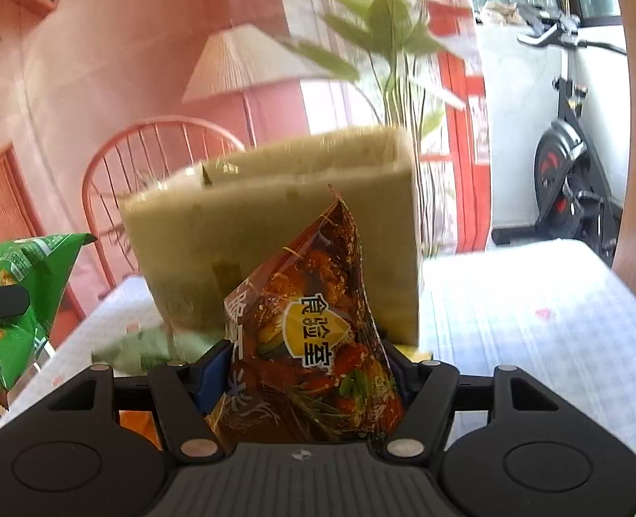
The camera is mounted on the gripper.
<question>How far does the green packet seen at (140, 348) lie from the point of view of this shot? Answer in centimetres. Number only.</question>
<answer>27.5</answer>
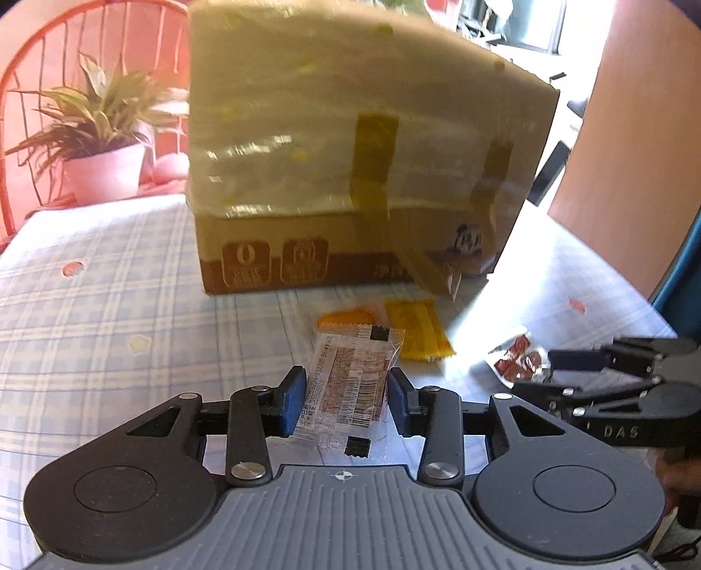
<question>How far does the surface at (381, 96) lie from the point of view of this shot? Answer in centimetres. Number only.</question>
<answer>17.6</answer>
